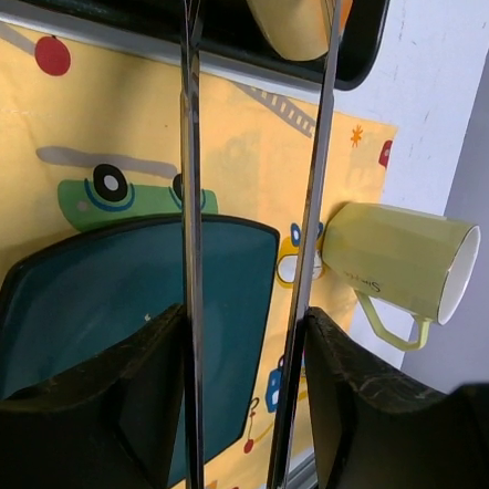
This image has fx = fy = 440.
[request] hey which is nearer the gripper tips, the pale green mug near (408, 259) or the black rectangular tray near (231, 32)?
[reply] Pretty sure it's the black rectangular tray.
